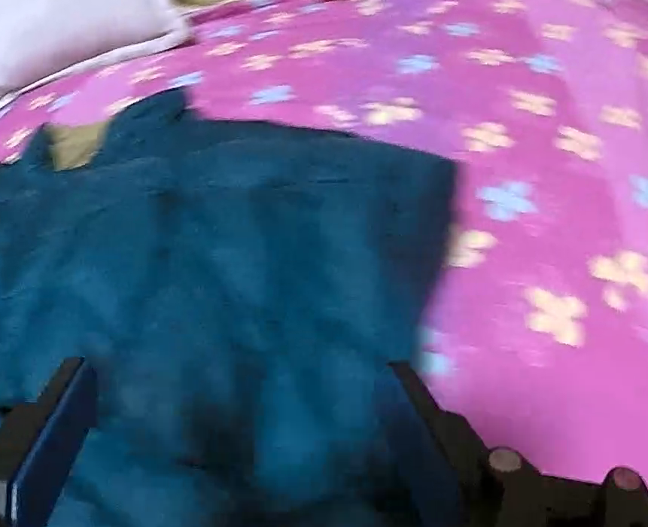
Report the depth value at pixel (168, 314).
Options: 10.4 centimeters | 5.0 centimeters | 21.5 centimeters | 2.4 centimeters
21.5 centimeters

Find the depth of pixel (67, 27).
Options: 28.2 centimeters | 234.3 centimeters | 57.1 centimeters | 115.7 centimeters
57.1 centimeters

Is pixel (10, 332) nearer than 8 centimeters to the camera or not?
Options: Yes | No
No

Checking: how far is pixel (567, 437) from pixel (67, 27)?
Options: 19.7 centimeters | 49.5 centimeters | 31.2 centimeters | 78.5 centimeters
78.5 centimeters

In this picture, how far from the camera is pixel (567, 437)?
Options: 12.7 centimeters | 20.2 centimeters | 8.0 centimeters
20.2 centimeters

Which object, pixel (40, 4) or pixel (102, 141), has more distance to the camera?
Options: pixel (102, 141) | pixel (40, 4)
pixel (40, 4)

How far is pixel (10, 332) away from pixel (168, 314)?
Options: 5.9 centimeters | 9.5 centimeters
9.5 centimeters

Can you tell if pixel (110, 15) is more than 100 centimeters away from the camera?
Options: No | Yes
No

